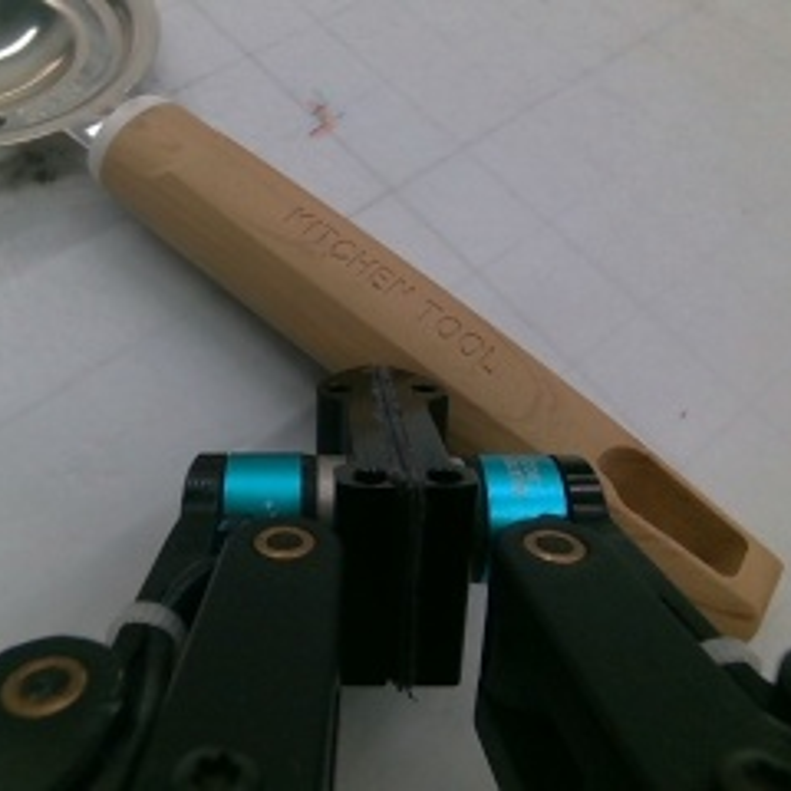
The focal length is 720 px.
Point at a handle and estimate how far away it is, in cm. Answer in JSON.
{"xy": [400, 304], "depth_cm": 10.0}
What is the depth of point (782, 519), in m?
0.113
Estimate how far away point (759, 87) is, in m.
0.158
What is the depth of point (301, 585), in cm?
6.3
